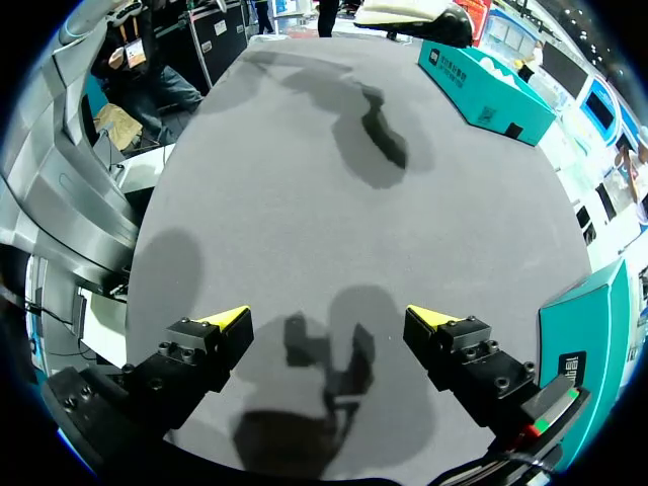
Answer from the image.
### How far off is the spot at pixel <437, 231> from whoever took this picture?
249 millimeters

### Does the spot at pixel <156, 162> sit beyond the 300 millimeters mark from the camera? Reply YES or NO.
YES

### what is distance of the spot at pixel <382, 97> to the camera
376 millimeters

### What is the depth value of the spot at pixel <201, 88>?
1447 millimeters

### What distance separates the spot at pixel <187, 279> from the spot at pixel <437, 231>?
318 millimeters

